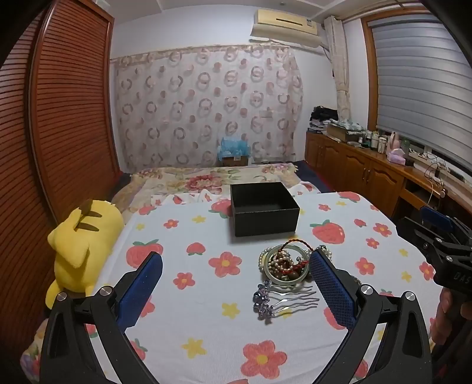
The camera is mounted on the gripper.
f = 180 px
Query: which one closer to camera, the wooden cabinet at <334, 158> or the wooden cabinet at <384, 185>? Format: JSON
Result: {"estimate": "wooden cabinet at <384, 185>"}
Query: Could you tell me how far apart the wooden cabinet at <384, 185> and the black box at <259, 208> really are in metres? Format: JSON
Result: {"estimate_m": 1.301}
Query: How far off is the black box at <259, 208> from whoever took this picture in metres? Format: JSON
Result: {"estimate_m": 0.446}
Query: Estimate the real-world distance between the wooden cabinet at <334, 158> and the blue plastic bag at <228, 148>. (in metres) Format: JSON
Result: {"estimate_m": 1.238}
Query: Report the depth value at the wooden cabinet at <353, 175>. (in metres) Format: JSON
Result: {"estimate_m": 1.458}
